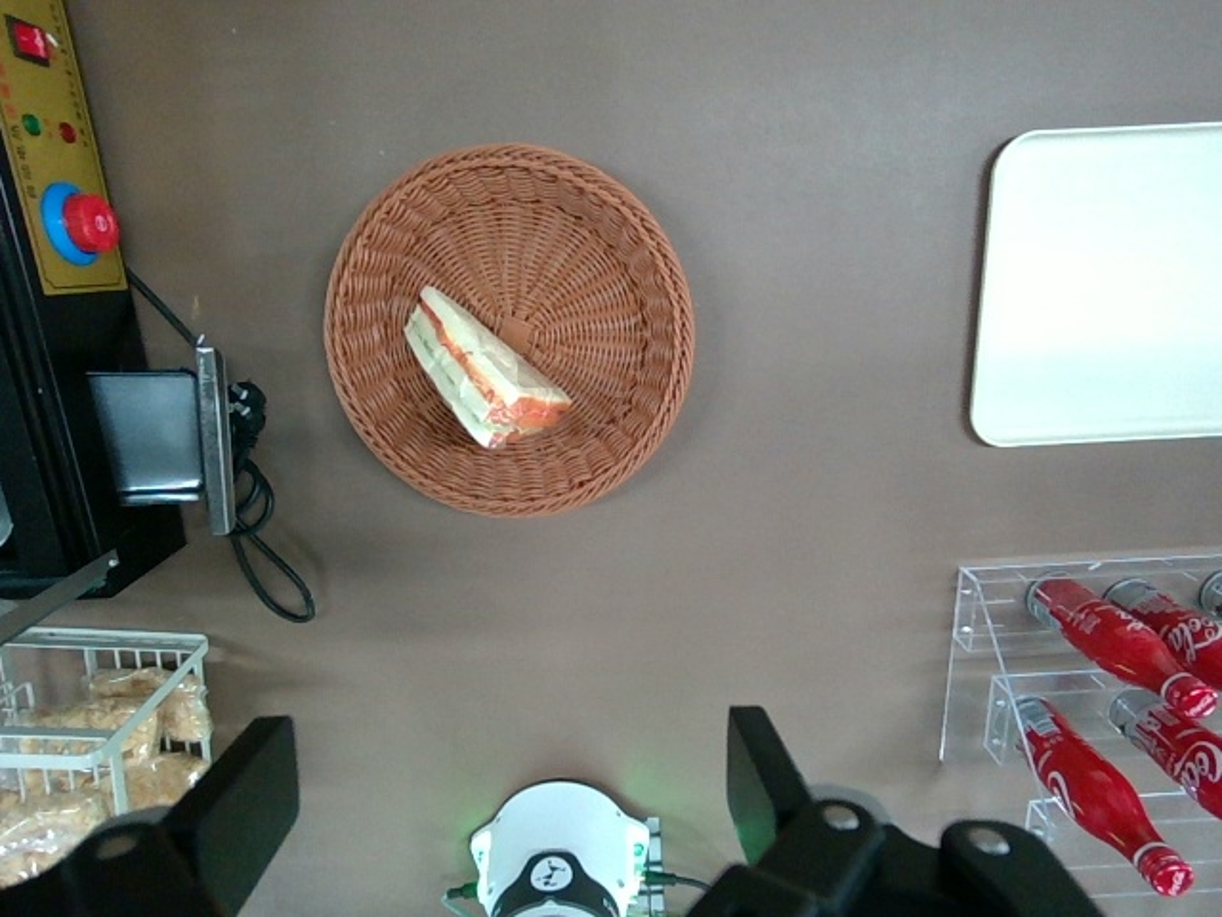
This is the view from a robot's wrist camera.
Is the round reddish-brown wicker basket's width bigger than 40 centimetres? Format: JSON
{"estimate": false}
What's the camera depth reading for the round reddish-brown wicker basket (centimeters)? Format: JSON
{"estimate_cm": 60.1}
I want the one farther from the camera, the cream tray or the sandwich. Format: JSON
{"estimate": "cream tray"}
